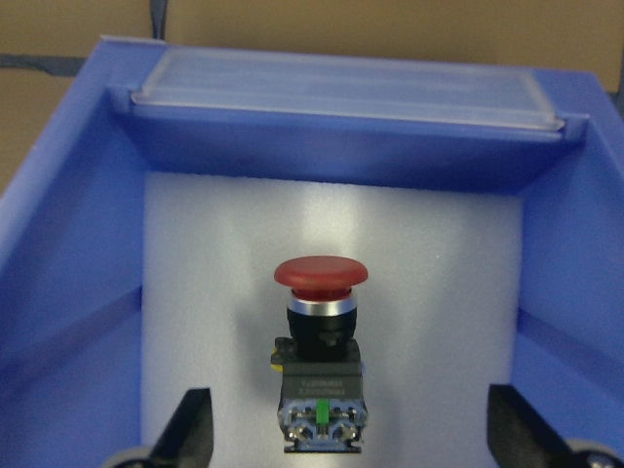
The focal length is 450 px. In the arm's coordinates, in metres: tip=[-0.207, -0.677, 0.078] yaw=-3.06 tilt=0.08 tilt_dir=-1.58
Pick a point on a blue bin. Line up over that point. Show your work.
Blue bin: pixel (69, 292)
Spot straight below the gripper: (343, 376)
Error right in the picture ≈ -0.091 m
Error up in the picture ≈ 0.042 m
Picture right, in the arm's axes = (cos(yaw), sin(yaw)) = (cos(-3.06), sin(-3.06)) = (-0.997, -0.082)
Picture up, in the arm's axes = (-sin(yaw), cos(yaw)) = (0.082, -0.997)
Move = error right * picture right + error up * picture up = -0.091 * (-0.997, -0.082) + 0.042 * (0.082, -0.997) = (0.094, -0.034) m
New position = tip + move = (-0.207, -0.677) + (0.094, -0.034) = (-0.113, -0.711) m
Length of the move = sqrt(0.094^2 + (-0.034)^2) = 0.100 m
Lined up to begin with (within 0.02 m)? 0.100 >= 0.02, so no
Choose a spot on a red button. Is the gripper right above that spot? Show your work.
Red button: pixel (320, 276)
Spot straight below the gripper: (343, 376)
Error right in the picture ≈ -0.008 m
Error up in the picture ≈ 0.040 m
Picture right, in the arm's axes = (cos(yaw), sin(yaw)) = (cos(-3.06), sin(-3.06)) = (-0.997, -0.082)
Picture up, in the arm's axes = (-sin(yaw), cos(yaw)) = (0.082, -0.997)
Move = error right * picture right + error up * picture up = -0.008 * (-0.997, -0.082) + 0.040 * (0.082, -0.997) = (0.011, -0.039) m
New position = tip + move = (-0.207, -0.677) + (0.011, -0.039) = (-0.196, -0.716) m
Length of the move = sqrt(0.011^2 + (-0.039)^2) = 0.041 m
Lined up (within 0.02 m)? 0.041 >= 0.02, so no
